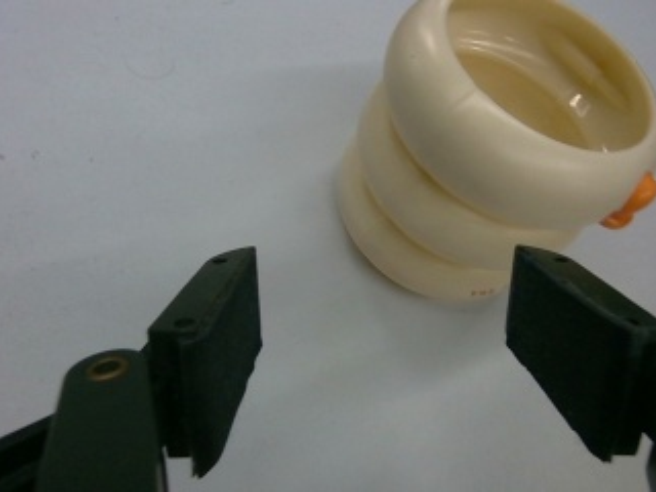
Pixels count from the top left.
what is distance of the cup at x=501, y=154 to the camera
Use centimetres. Answer: roughly 12.9 centimeters
What's the distance to the spot at pixel x=531, y=35 from the camera position (centimetres)? Answer: roughly 17.7 centimeters
I wonder if the spot at pixel x=534, y=275 is further away from the camera than the spot at pixel x=158, y=212. Answer: no
Next, the distance between the spot at pixel x=554, y=292 and the cup at x=501, y=154. Use centimetres. Answer: roughly 5.9 centimeters
How far back from the lens is the spot at pixel x=554, y=292 (centimetres)? Answer: roughly 8.3 centimeters
